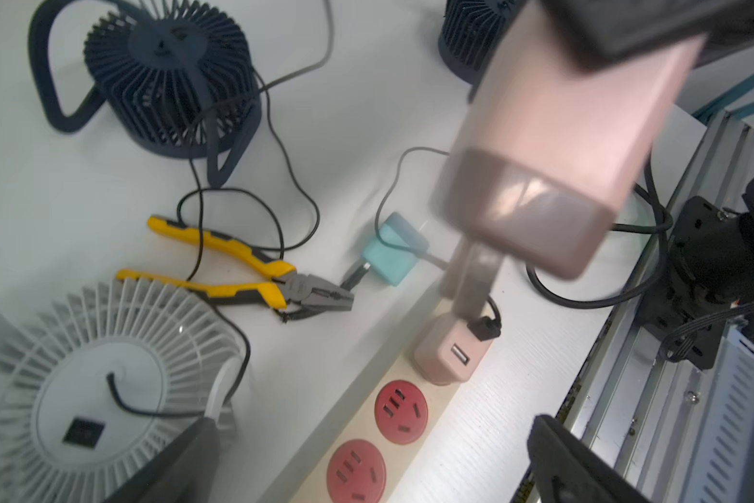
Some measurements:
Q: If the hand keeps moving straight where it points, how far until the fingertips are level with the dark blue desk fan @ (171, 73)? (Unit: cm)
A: 22.5 cm.
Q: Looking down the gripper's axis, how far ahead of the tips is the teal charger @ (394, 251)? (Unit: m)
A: 0.171 m.
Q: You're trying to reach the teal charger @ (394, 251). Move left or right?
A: Right.
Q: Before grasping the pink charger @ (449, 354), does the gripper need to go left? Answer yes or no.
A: No.
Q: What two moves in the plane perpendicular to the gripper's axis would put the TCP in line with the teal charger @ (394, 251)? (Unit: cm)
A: Right: 1.8 cm / down: 3.6 cm.
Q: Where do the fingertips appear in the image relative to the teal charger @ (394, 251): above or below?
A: Below.
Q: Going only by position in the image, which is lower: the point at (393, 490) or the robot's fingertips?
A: The point at (393, 490).
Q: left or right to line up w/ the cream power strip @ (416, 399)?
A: Right.
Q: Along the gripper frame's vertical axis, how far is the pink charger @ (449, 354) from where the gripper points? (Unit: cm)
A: Down: 5.1 cm.
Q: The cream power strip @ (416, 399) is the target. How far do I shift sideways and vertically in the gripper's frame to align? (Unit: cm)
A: Right: 3.1 cm / down: 10.2 cm.
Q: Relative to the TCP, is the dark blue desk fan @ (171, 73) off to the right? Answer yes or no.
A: No.
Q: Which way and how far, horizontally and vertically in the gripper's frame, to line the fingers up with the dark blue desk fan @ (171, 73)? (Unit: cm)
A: Left: 15.9 cm / up: 8.6 cm.
